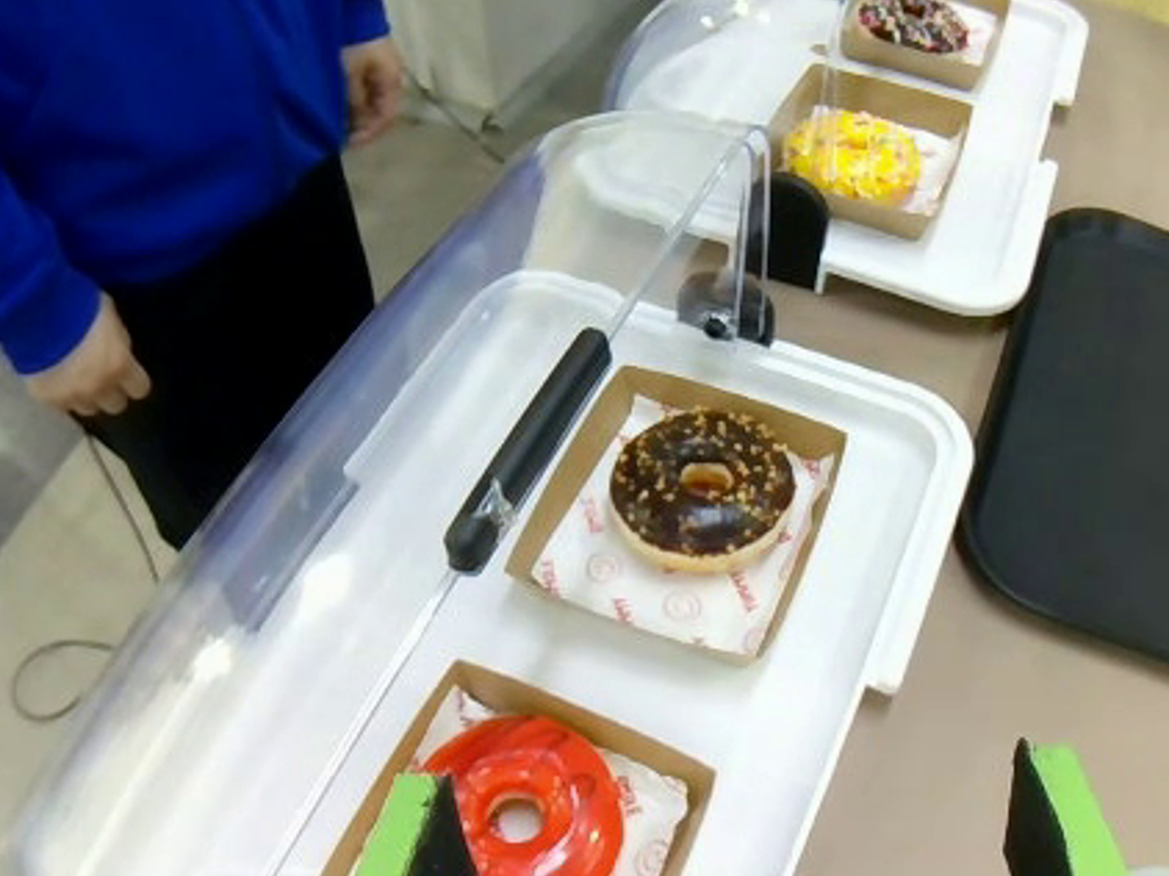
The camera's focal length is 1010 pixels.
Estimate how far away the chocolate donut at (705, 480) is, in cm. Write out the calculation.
Real size ≈ 9.2 cm
Edge pixels: (610, 492), (793, 492)
Apparent size = 793 - 610 = 183 px
Distance = focal length · real size / apparent size = 1010 · 9.2 / 183 = 50.8 cm
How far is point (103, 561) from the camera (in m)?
1.542
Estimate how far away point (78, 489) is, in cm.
161.7
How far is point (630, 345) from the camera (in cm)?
57.9
